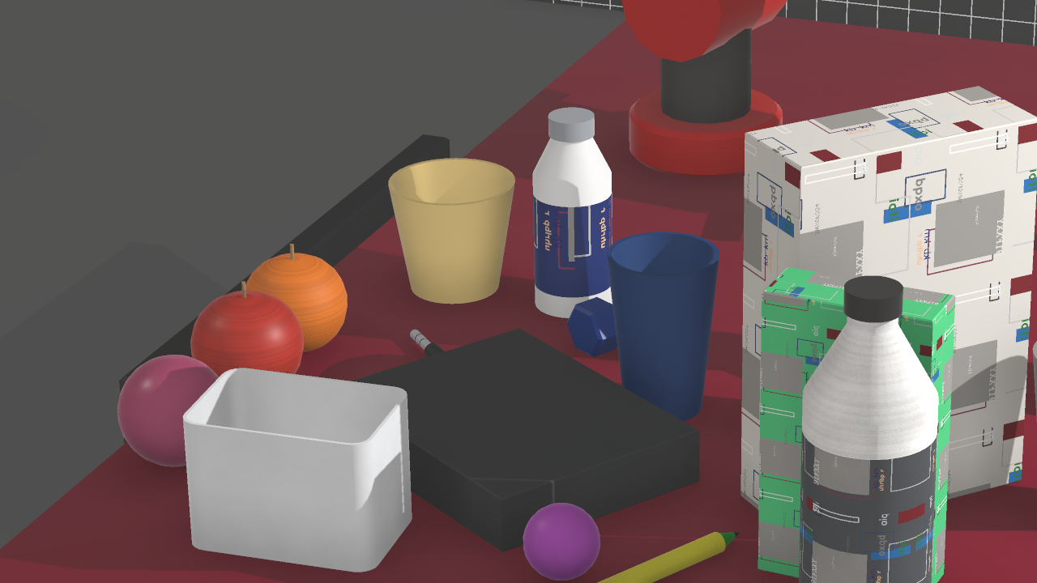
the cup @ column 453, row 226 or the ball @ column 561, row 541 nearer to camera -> ball
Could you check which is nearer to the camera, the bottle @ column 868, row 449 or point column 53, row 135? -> bottle @ column 868, row 449
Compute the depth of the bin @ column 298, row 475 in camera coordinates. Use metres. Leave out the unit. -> 1.68
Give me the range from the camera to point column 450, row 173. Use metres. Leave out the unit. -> 2.06
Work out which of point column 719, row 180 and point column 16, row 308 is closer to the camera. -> point column 719, row 180
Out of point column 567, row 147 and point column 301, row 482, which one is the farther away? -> point column 567, row 147
